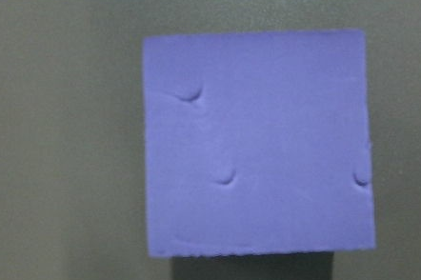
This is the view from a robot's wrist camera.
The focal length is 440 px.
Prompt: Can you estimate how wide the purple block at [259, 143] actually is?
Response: 6.0 centimetres

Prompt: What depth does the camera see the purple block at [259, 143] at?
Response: 11.8 centimetres

